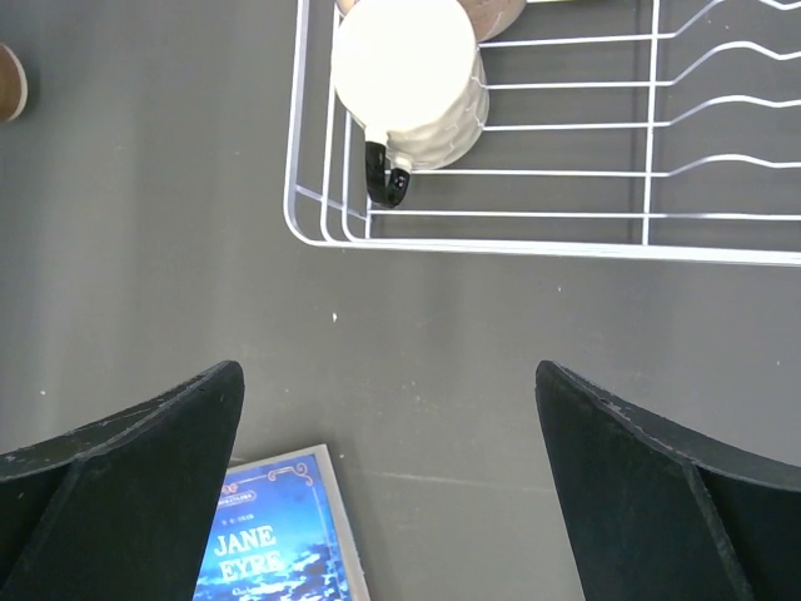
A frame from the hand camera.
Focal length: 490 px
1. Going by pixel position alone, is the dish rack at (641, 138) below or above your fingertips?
Above.
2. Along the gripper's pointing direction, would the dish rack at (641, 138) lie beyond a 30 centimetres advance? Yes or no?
No.
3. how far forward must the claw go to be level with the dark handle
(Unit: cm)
17.9 centimetres.
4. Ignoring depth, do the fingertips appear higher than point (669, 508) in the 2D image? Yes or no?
Yes.
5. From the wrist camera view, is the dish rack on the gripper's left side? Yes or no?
No.
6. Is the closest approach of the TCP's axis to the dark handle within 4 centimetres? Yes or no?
No.
